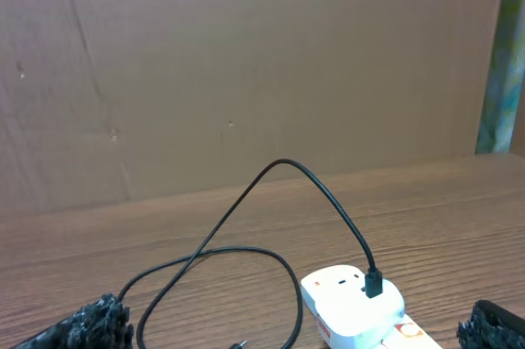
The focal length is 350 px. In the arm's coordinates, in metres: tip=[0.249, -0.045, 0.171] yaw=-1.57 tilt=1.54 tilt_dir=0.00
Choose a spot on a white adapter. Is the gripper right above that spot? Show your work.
White adapter: at (356, 318)
Going straight down, the gripper lands: below the picture
Gap right in the picture ≈ 0.031 m
Gap up in the picture ≈ 0.123 m
Picture right, in the arm's axes = (cos(yaw), sin(yaw)) = (cos(-1.57), sin(-1.57)) = (0.001, -1.000)
Picture up, in the arm's axes = (-sin(yaw), cos(yaw)) = (1.000, 0.001)
Move = gap right × picture right + gap up × picture up = 0.031 × (0.001, -1.000) + 0.123 × (1.000, 0.001) = (0.123, -0.031) m
Goal = tip + move = (0.249, -0.045) + (0.123, -0.031) = (0.372, -0.076) m
Distance to move = √(0.123² + (-0.031)²) = 0.127 m
Lined up (within 0.02 m)? 0.127 ≥ 0.02, so no
